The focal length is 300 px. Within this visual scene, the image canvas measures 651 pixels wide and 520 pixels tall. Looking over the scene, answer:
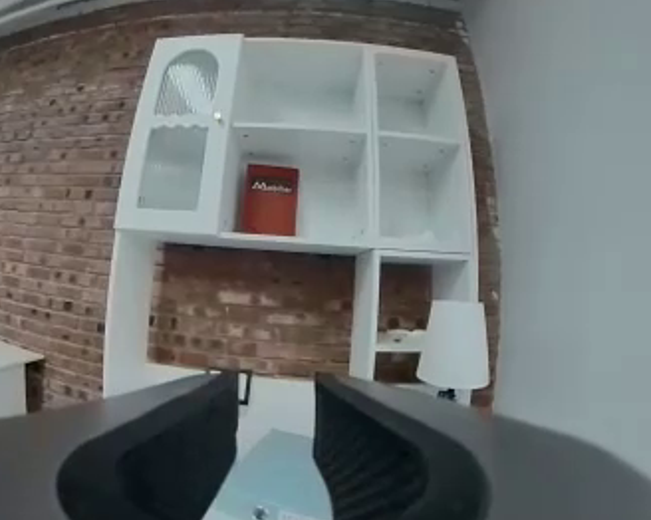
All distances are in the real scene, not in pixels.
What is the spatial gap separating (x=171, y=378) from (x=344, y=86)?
1.22m

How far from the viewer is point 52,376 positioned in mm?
935

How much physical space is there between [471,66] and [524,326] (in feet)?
3.83

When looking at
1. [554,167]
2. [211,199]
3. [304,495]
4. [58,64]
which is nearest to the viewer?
[304,495]

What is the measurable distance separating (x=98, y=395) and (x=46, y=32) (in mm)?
2050

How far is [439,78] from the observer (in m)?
0.93

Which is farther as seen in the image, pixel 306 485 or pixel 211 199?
pixel 211 199

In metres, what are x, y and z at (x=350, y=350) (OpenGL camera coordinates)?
(0.092, -0.322, -1.067)

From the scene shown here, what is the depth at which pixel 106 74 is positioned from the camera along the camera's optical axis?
1.04 m

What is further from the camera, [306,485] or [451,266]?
[451,266]

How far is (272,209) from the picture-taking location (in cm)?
93.0

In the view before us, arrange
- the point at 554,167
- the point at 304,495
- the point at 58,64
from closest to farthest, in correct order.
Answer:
the point at 304,495 < the point at 554,167 < the point at 58,64

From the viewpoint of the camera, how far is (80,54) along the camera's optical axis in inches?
40.53

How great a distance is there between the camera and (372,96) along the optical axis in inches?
32.39

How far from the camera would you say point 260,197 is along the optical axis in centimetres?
92.3

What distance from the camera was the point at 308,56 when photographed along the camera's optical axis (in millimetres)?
861

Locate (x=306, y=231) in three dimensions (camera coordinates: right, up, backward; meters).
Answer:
(-0.063, 0.097, -1.017)

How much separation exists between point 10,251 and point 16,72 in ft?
3.63

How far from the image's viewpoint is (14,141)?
0.96 meters

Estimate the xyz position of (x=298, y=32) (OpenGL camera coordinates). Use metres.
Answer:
(-0.094, 1.040, -1.151)

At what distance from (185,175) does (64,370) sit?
3.324 ft

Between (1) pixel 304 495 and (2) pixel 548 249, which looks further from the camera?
(2) pixel 548 249

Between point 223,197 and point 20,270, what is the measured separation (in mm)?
1121
